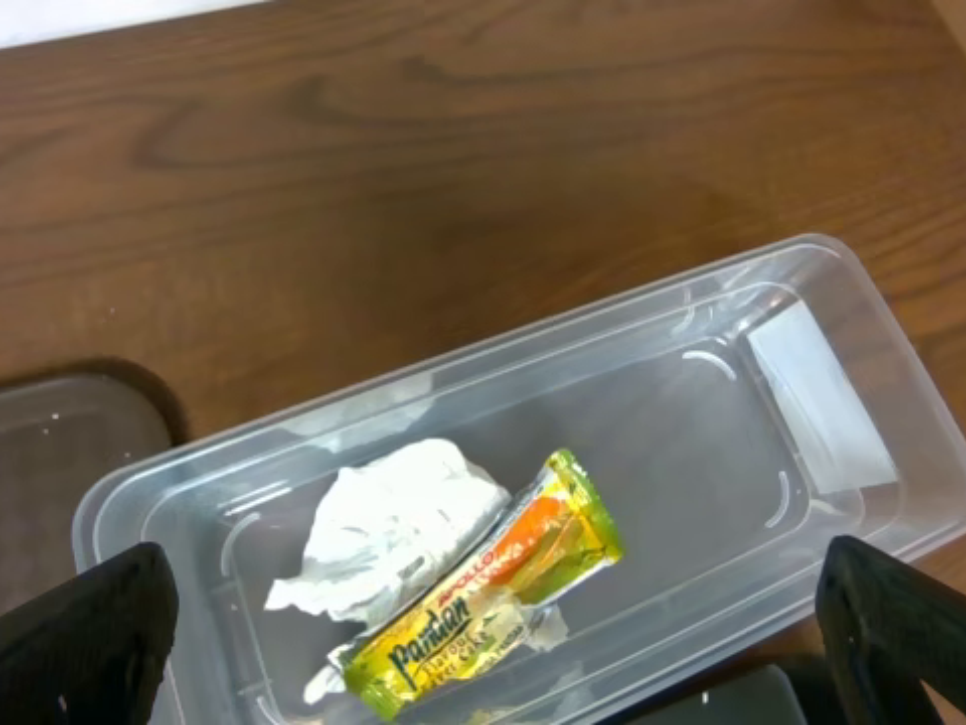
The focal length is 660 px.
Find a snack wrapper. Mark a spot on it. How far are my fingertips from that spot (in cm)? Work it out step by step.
Where the fingertips would meet: at (481, 600), depth: about 9.5 cm
Snack wrapper: at (550, 544), depth: about 28.1 cm
Forward = object depth - fingertip depth = 28.1 - 9.5 = 18.6 cm
Right of the fingertips: about 2.9 cm
Down from the fingertips: about 4.5 cm
Total distance = sqrt(forward^2 + right^2 + down^2) = sqrt(18.6^2 + 2.9^2 + 4.5^2) = 19.4 cm
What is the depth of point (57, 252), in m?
0.344
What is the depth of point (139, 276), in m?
0.344
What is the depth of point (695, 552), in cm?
32.9
